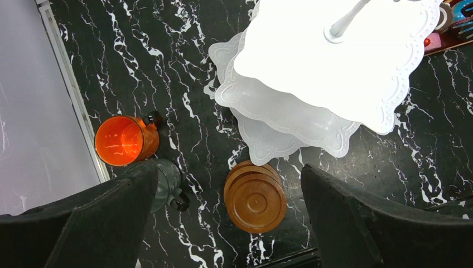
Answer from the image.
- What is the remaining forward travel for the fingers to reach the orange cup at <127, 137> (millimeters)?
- 224 millimeters
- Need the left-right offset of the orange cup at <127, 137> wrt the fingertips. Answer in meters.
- left by 0.207 meters
